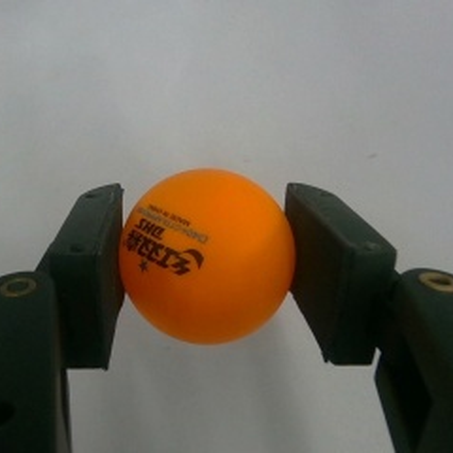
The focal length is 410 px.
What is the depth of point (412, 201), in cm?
14.6
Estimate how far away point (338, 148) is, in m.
0.15
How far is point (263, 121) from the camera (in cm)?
15.4
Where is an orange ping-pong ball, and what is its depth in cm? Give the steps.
Location: (206, 255)
Edges: (206, 170), (206, 342)
Apparent span = 342 - 170 = 172 px
True span ≈ 4.0 cm
Depth = focal length × true span / apparent span = 410 × 4.0 / 172 = 9.5 cm
